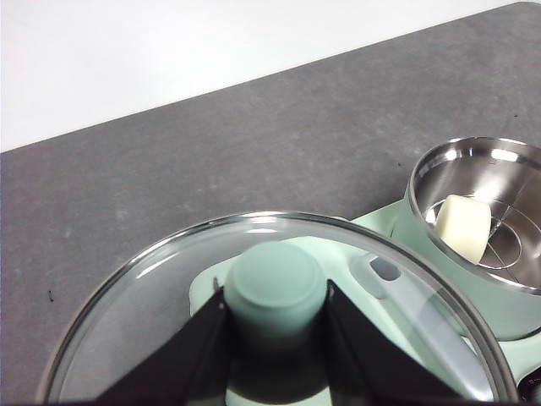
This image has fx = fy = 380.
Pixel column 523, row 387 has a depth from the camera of 12 inches.
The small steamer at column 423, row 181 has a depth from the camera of 13 inches.
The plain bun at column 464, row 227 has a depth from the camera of 13 inches.
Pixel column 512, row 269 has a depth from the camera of 14 inches.
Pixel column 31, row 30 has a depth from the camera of 18 inches.
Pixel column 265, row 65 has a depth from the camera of 26 inches.
